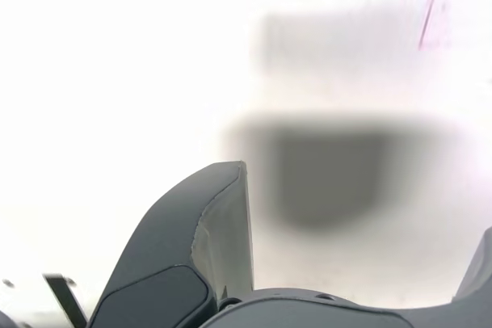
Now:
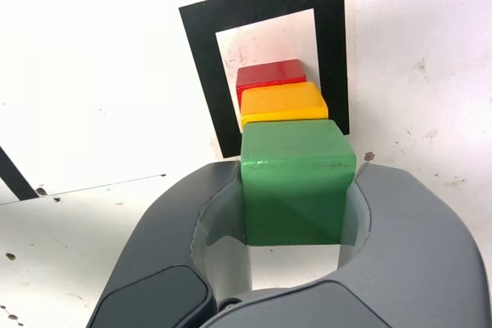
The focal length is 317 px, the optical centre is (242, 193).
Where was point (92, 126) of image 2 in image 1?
out of view
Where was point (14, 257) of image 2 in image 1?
out of view
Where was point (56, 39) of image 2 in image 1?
hidden
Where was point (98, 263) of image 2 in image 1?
out of view
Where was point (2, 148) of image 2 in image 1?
out of view
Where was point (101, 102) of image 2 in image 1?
out of view
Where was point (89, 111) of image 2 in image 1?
out of view
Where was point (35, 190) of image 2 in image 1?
out of view
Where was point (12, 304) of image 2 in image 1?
out of view
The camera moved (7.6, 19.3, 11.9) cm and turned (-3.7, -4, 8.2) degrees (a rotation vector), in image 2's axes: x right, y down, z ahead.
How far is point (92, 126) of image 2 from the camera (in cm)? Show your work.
Same point in image 1: out of view, so can't triangulate
Depth by eye ≈ 23.5 cm
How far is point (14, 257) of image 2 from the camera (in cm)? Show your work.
Same point in image 1: out of view, so can't triangulate
Depth by eye ≈ 32.2 cm
